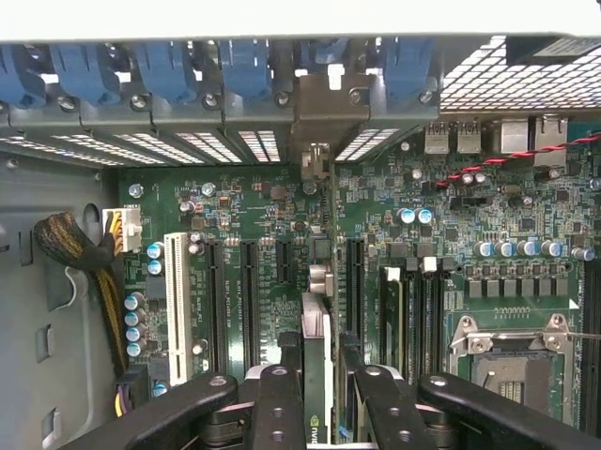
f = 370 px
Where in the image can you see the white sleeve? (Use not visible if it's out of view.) not visible
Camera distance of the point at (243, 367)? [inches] 8.6
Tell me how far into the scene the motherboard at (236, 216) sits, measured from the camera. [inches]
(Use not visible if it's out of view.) 8.4
